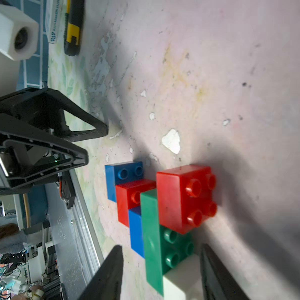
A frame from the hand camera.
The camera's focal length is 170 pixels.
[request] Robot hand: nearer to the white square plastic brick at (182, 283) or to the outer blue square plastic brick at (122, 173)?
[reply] white square plastic brick
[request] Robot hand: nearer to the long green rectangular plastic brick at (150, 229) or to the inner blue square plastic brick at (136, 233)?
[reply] long green rectangular plastic brick
